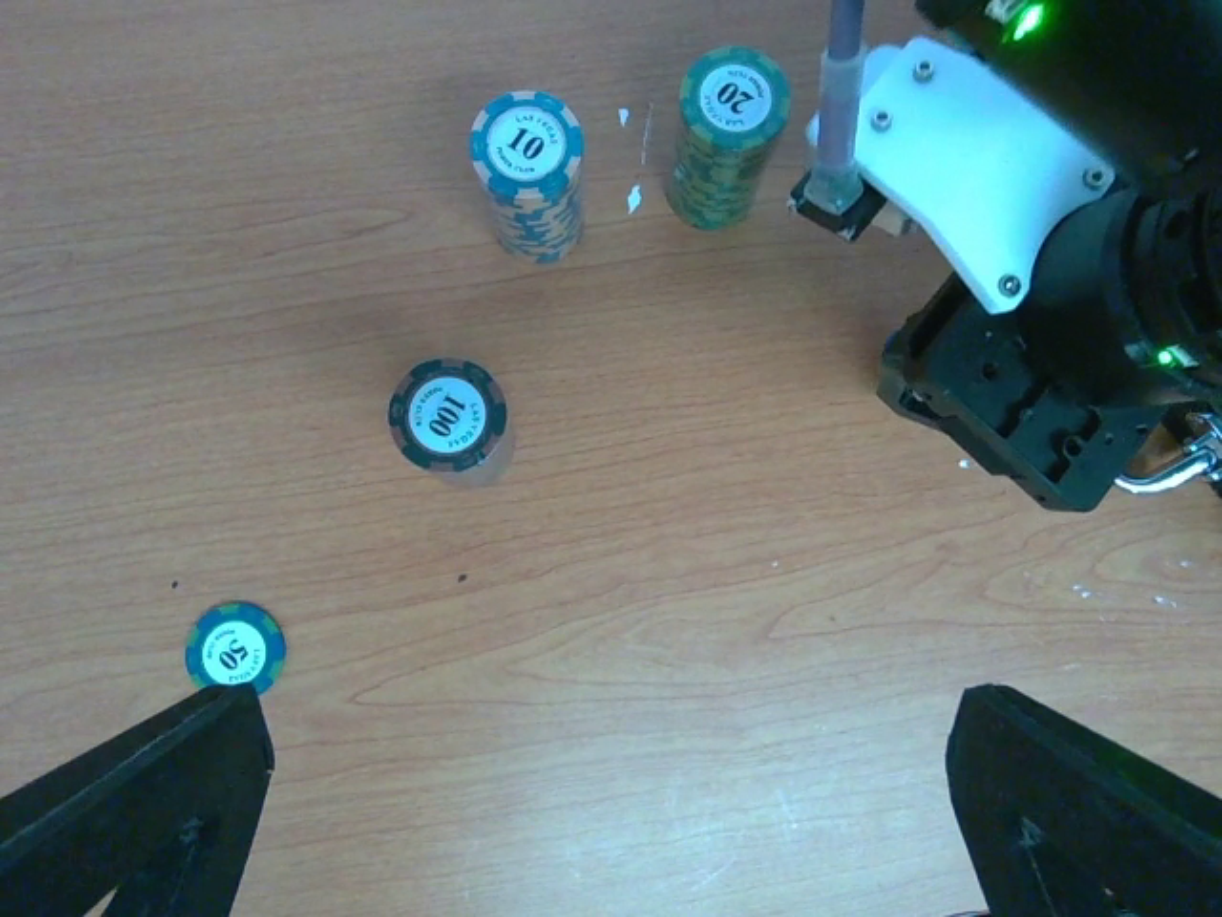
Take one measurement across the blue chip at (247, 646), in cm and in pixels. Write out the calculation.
Physical span ≈ 3.9 cm
Opposite edges: (188, 641), (285, 650)
Span in pixels = √((285 − 188)² + (650 − 641)²) = 97 px
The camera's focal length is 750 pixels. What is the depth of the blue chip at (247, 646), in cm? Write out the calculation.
Distance from the camera = focal length × physical span ÷ span in pixels = 750 × 3.9 ÷ 97 = 30.2 cm
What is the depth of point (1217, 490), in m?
0.321
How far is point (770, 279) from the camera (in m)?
0.328
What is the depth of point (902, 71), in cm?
19.4
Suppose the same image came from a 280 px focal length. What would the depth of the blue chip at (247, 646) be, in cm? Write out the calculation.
Distance from the camera = focal length × physical span ÷ span in pixels = 280 × 3.9 ÷ 97 = 11.3 cm
